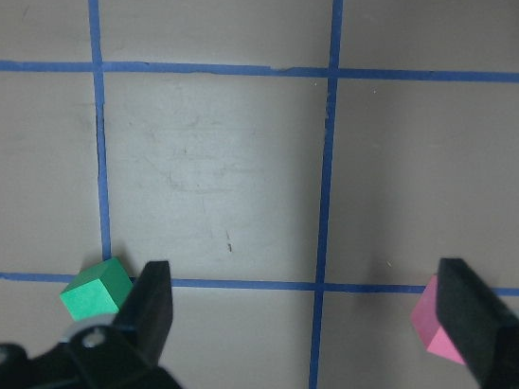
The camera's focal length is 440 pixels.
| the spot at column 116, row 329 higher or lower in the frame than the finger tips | lower |
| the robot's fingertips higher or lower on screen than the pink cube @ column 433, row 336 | higher |
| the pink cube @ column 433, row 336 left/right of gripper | right |
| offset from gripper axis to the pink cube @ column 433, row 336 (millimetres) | 147 to the right, 198 down |
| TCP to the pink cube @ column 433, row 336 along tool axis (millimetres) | 261 |
